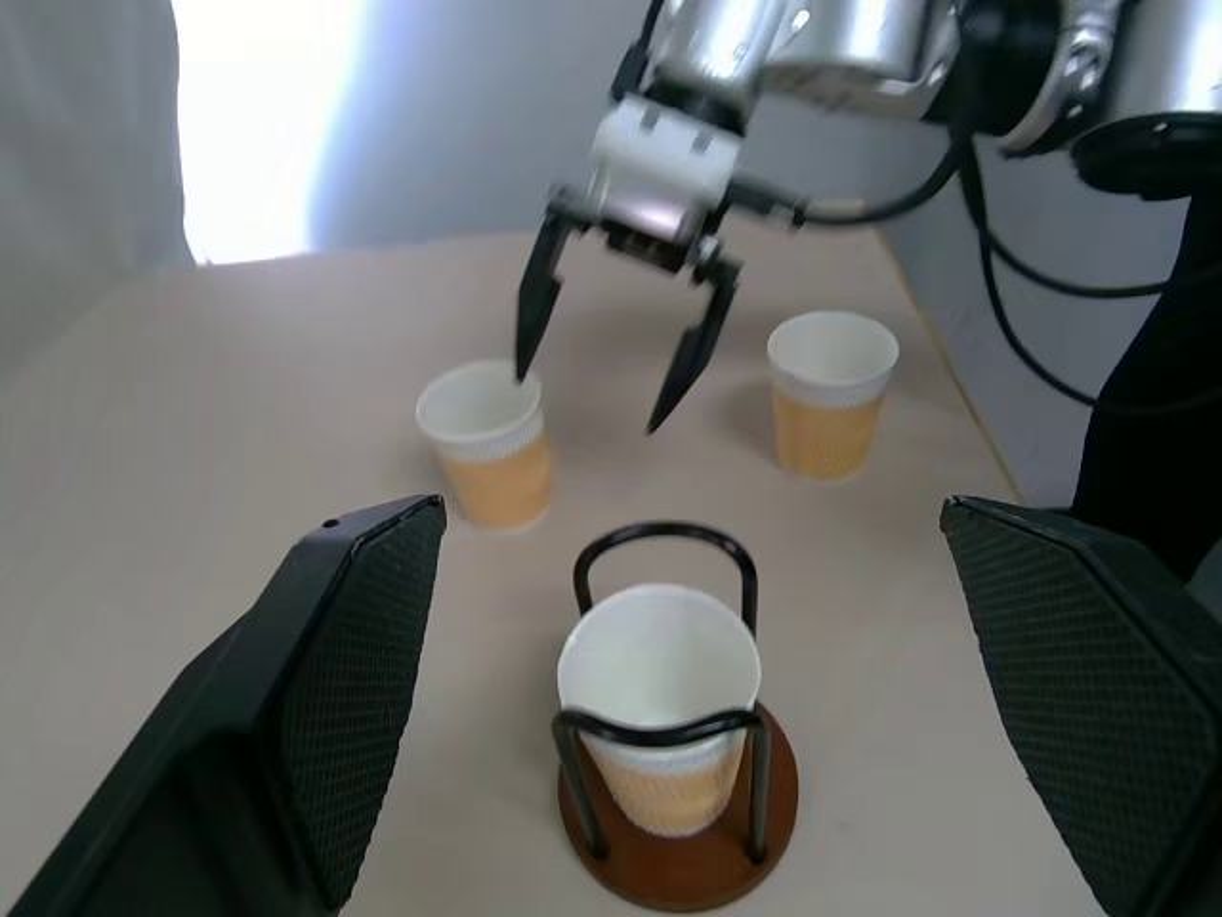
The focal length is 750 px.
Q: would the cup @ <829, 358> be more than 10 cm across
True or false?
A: false
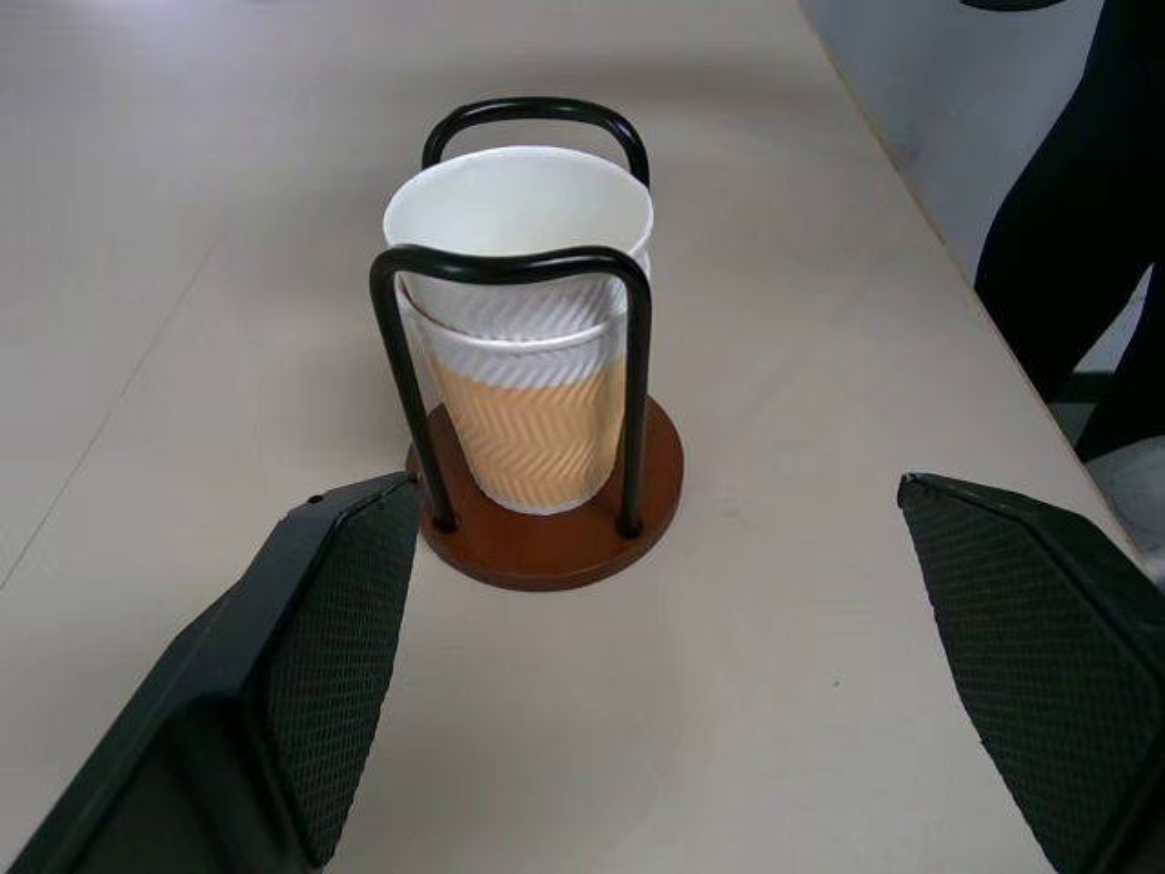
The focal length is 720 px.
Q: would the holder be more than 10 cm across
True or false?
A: false
